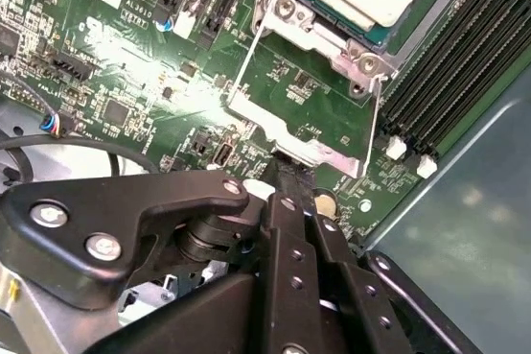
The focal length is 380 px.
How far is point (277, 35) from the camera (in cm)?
17.6
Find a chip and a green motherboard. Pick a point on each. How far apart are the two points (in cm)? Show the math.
Chip: pixel (5, 39), depth ≈ 17.9 cm
Green motherboard: pixel (152, 93), depth ≈ 19.2 cm
Difference across the image ≈ 7.1 cm
Depth difference = 19.2 - 17.9 = 1.3 cm
Total distance = √(difference across the image² + depth difference²) = √(7.1² + 1.3²) = 7.2 cm
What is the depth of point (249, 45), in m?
0.178
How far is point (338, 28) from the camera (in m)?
0.170
